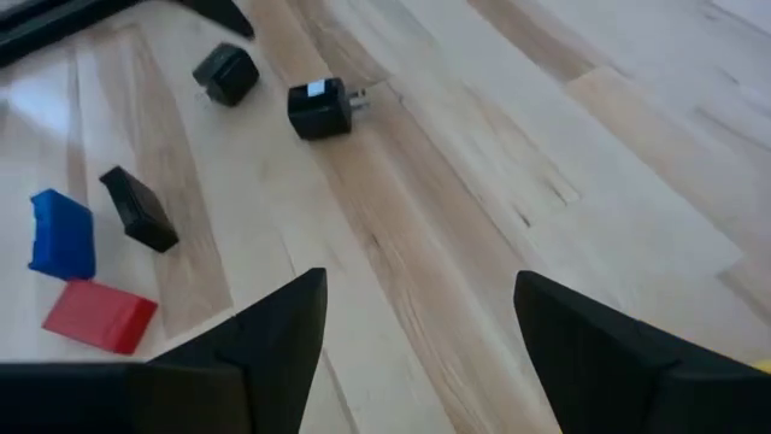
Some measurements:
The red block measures 3.4 cm across.
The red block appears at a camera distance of 24.1 cm.
